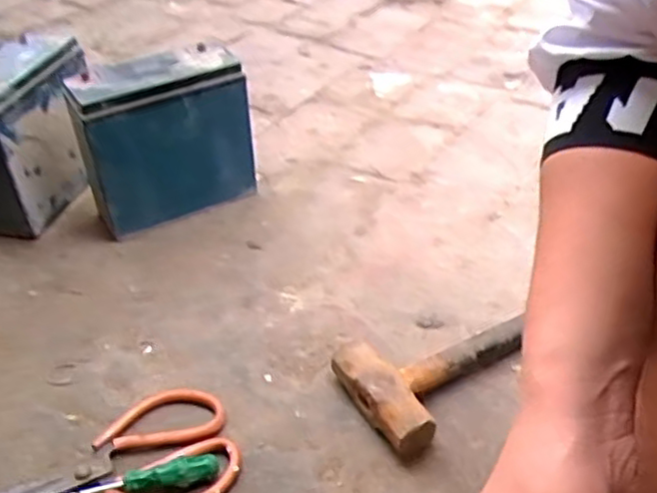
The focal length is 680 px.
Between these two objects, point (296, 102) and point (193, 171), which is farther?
point (296, 102)

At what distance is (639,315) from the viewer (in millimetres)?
303

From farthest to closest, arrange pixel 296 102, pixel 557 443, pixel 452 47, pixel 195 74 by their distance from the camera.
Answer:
pixel 452 47 → pixel 296 102 → pixel 195 74 → pixel 557 443

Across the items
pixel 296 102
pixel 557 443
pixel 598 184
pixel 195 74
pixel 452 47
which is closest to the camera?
pixel 557 443

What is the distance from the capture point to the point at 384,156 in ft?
2.882

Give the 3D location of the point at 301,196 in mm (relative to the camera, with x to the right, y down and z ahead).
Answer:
(-33, -61, 828)

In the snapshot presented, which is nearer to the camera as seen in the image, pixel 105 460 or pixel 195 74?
pixel 105 460

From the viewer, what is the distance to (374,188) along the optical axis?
82.6 centimetres

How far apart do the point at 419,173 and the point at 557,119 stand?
0.502 m

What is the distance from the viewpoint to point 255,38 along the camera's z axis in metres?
1.194

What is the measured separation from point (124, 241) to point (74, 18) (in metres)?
0.801

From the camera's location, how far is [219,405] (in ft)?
1.868

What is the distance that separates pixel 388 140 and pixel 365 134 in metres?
0.041

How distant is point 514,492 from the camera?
0.905 ft

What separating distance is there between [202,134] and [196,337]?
23.1 cm

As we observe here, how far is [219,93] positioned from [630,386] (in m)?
0.556

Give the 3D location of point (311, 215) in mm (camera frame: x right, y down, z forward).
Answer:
(-20, -36, 794)

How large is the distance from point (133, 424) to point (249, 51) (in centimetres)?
75.9

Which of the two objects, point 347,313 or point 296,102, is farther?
point 296,102

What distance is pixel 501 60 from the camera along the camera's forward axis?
109.2 cm

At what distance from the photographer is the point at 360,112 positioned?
99.3cm

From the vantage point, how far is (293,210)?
807 mm

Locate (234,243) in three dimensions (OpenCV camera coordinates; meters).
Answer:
(-0.104, -0.004, 0.758)
